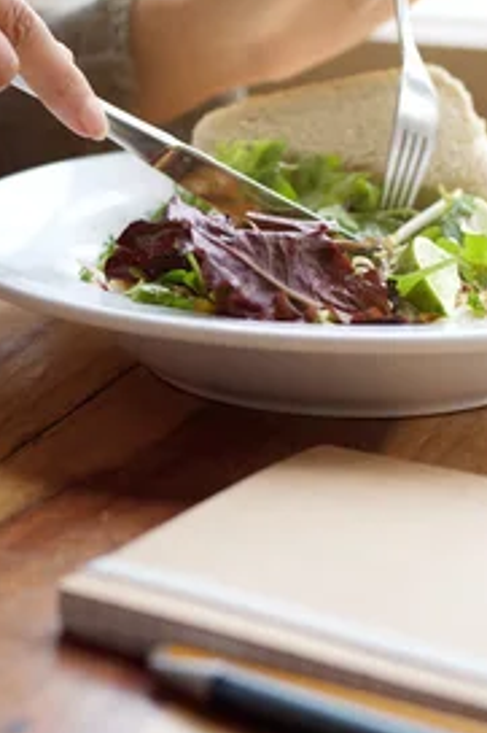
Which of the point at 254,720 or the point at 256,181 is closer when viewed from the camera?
the point at 254,720

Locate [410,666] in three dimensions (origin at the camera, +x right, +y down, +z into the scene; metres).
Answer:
(0.06, 0.11, 0.74)

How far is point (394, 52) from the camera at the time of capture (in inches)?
69.1

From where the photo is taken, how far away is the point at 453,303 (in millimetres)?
1125

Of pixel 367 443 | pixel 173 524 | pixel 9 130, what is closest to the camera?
pixel 173 524

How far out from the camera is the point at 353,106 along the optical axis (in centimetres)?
139

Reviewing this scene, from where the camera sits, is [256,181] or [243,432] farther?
[256,181]

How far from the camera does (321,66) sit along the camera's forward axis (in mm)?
1780

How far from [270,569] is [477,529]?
0.37ft

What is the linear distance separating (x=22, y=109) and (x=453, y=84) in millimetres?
433

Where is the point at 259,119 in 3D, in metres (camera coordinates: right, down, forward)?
(0.01, -0.18, 1.40)

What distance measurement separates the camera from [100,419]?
108cm

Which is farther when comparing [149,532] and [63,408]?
[63,408]

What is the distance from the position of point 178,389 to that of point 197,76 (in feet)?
1.61

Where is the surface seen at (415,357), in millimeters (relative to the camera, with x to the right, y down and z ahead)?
(91, -5, 1017)

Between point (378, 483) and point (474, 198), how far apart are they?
0.41m

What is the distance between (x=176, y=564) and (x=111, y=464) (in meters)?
0.19

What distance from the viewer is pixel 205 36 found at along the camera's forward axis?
59.9 inches

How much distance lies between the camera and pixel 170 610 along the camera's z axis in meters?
0.78

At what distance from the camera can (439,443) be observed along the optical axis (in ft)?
3.45

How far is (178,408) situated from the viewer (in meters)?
1.09

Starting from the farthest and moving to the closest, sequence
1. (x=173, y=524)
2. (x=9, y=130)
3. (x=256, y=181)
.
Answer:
(x=9, y=130), (x=256, y=181), (x=173, y=524)

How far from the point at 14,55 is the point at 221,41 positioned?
0.58 m
